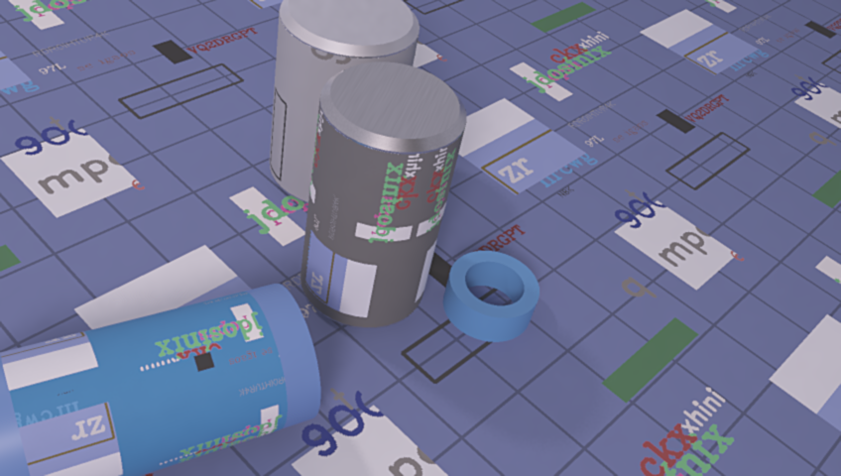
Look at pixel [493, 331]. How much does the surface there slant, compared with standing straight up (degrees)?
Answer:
0
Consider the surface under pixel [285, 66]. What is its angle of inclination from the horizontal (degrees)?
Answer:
90
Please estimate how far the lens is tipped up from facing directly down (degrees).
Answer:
47
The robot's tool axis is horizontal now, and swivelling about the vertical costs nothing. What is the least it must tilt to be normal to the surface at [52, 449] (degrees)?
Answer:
36
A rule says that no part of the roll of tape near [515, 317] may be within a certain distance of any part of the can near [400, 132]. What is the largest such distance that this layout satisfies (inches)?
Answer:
0.4
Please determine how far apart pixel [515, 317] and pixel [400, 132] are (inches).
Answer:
5.0
